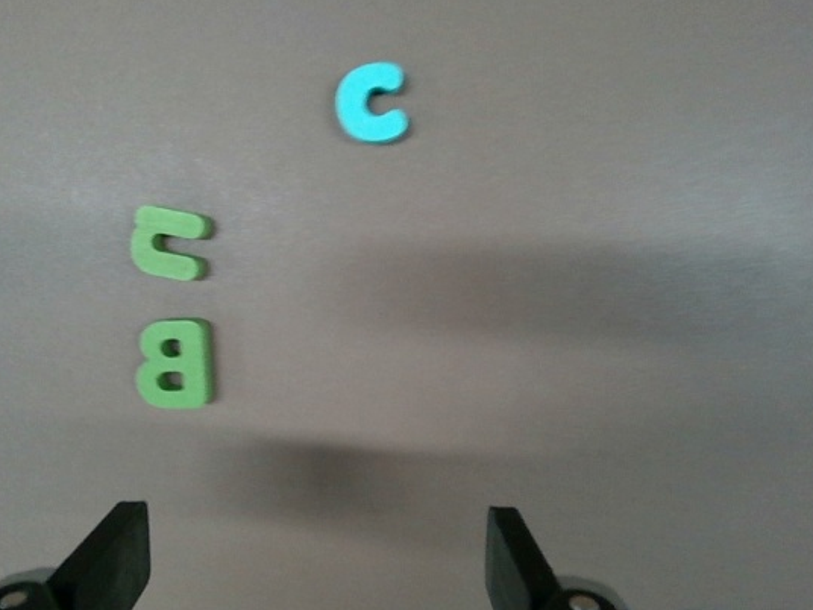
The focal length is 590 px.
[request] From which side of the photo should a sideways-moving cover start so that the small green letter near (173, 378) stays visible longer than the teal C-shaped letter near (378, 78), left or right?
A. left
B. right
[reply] B. right
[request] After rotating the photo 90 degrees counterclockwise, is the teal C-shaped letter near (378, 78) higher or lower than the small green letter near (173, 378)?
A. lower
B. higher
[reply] B. higher
